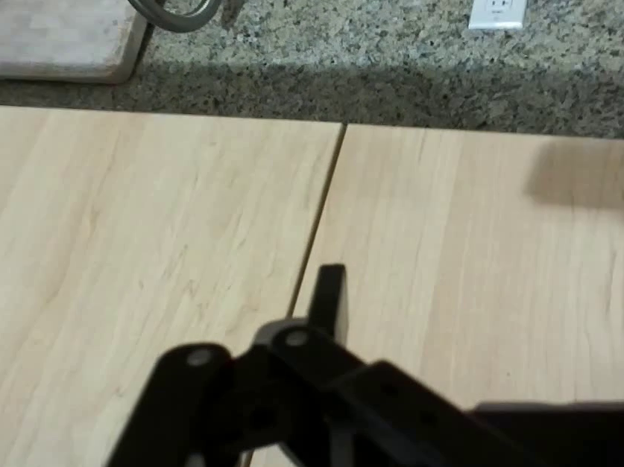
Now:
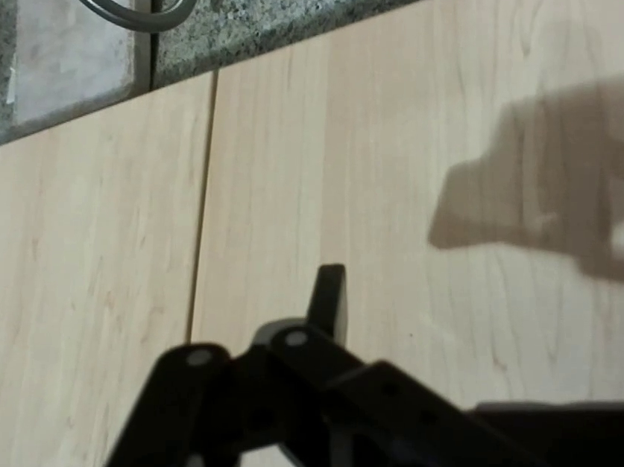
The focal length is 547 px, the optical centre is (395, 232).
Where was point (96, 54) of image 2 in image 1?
[80, 24]
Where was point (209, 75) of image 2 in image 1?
[337, 125]
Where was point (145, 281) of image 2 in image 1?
[239, 279]
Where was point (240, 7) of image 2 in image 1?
[252, 33]
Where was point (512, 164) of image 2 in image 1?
[606, 272]
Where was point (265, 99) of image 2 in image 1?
[394, 162]
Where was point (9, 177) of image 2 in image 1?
[66, 142]
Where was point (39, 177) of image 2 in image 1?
[111, 153]
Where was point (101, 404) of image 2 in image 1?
hidden
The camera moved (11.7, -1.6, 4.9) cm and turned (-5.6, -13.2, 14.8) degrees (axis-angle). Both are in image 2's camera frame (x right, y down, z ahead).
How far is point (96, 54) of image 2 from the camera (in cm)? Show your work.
In image 1: (80, 24)
Lens distortion: small
Corrected for the turn = (80, 24) rotated by (5.6, 13.2, -14.8) degrees = (178, 54)
Disparity in x = 178 - 96 = 82 px
Pixels from centre = 178 - 395 = -217 px
Depth = (focal length × move right - pixels from centre × move ahead) / disparity = (547 × 11.7 - (-217) × 4.9) / 82 = (6399.9 - (-1063.3)) / 82 = 7463.2 / 82 = 91.0 cm
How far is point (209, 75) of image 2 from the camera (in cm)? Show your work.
In image 1: (337, 125)
Lens distortion: small
Corrected for the turn = (337, 125) rotated by (5.6, 13.2, -14.8) degrees = (429, 72)
Disparity in x = 429 - 209 = 220 px
Pixels from centre = 429 - 395 = 34 px
Depth = (focal length × move right - pixels from centre × move ahead) / disparity = (547 × 11.7 - 34 × 4.9) / 220 = (6399.9 - 166.6) / 220 = 6233.3 / 220 = 28.3 cm
